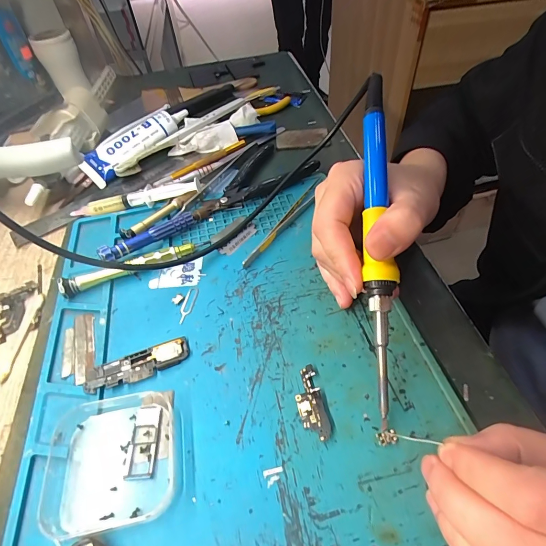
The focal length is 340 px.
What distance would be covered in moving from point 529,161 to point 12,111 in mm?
618

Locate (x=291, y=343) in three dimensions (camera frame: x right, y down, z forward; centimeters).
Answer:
(1.2, 4.7, 23.2)

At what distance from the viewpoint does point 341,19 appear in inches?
42.01

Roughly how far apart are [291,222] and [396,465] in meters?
0.20

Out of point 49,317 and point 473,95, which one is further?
point 473,95

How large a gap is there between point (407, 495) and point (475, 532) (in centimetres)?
4.7

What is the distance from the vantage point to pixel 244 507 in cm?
17.4

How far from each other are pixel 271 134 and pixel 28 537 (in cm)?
39.5

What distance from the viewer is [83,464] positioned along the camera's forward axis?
0.19 m

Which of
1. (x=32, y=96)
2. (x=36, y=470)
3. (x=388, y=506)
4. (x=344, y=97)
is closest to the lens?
(x=388, y=506)

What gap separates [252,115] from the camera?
16.20 inches

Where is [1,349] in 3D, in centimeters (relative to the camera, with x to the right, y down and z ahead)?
(-19.8, 5.6, 25.0)

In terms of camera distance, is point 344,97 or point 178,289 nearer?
point 178,289

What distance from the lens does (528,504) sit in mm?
118

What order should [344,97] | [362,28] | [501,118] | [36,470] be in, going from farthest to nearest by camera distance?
[344,97] → [362,28] → [501,118] → [36,470]

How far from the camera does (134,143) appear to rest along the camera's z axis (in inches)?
15.02

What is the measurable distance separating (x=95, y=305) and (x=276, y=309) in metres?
0.14

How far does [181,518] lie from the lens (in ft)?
0.56

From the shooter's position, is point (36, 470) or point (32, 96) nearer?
point (36, 470)

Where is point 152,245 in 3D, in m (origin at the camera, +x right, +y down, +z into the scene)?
(-0.103, -0.023, 0.293)

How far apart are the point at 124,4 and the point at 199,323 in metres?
1.25

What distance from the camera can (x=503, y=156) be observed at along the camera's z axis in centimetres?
31.3

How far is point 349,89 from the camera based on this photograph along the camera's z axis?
1095 millimetres
